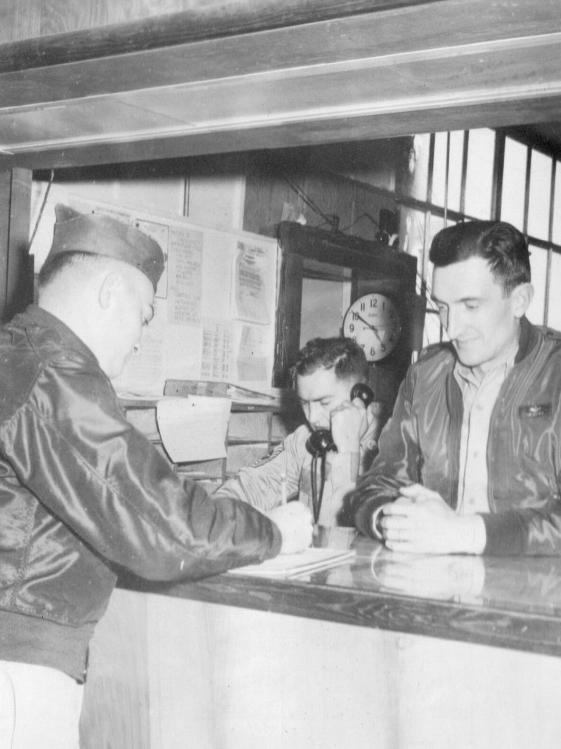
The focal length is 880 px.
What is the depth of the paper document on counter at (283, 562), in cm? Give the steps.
Edges: (237, 575), (347, 549)
Actual size ≈ 22.2 cm
Size in pixels = √((347 − 237)² + (575 − 549)²) = 113 px
Depth = focal length × actual size ÷ size in pixels = 880 × 22.2 ÷ 113 = 172.9 cm
